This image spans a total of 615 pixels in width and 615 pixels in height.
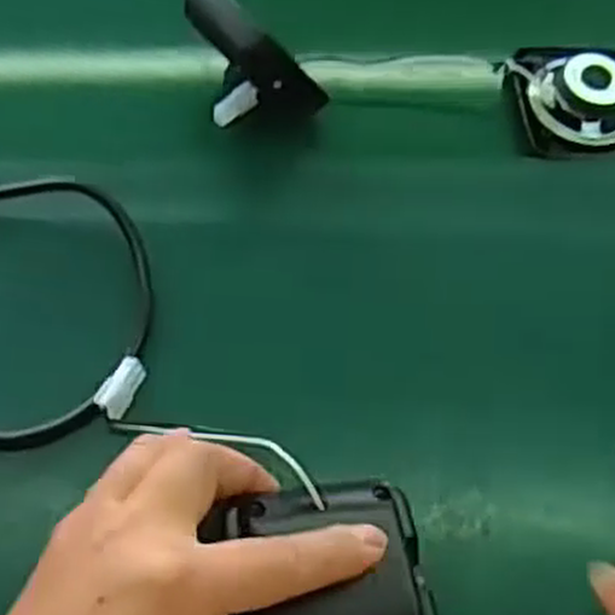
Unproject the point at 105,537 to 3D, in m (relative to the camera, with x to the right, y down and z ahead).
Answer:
(-0.062, 0.070, 0.276)

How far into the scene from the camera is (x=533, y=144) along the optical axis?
1.507 ft

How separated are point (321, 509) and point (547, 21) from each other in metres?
0.833

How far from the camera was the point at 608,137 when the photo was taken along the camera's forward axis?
471mm

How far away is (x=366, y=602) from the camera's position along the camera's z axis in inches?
11.99

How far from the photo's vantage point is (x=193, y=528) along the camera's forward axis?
0.290 m

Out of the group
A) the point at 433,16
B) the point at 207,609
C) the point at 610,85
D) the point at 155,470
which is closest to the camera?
the point at 207,609

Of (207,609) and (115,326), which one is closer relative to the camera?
(207,609)

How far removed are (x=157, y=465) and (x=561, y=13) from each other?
0.860 meters

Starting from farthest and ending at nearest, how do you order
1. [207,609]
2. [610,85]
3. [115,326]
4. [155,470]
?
[610,85] > [115,326] > [155,470] > [207,609]

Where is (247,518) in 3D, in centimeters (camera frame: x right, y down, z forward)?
(-2.1, 7.3, 31.4)

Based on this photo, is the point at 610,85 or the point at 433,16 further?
the point at 433,16

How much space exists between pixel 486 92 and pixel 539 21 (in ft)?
1.894

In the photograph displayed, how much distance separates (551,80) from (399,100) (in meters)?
0.082

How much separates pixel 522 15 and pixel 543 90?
0.599 m

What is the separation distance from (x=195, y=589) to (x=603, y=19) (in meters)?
0.890

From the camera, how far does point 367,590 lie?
306mm

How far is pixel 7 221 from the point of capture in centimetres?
39.8

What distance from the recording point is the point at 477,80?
49.7cm

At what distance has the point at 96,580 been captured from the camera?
0.267m

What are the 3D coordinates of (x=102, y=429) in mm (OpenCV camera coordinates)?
(-84, 50, 369)

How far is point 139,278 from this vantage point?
40.5 cm

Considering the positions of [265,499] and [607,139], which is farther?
[607,139]
